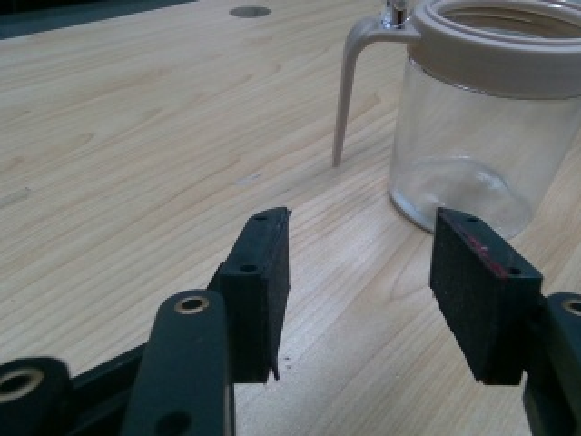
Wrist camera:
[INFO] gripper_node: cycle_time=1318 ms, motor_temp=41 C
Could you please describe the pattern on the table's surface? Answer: Light wood grain
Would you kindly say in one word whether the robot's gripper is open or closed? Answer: Open
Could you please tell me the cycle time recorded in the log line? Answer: The recorded cycle time is 1318 ms.
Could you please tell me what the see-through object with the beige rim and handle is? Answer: It is a clear container, like a jar or pitcher, with a beige rim and handle.
depth of the jar located at (x=491, y=128)
Give it in centimetres. Answer: 14.9
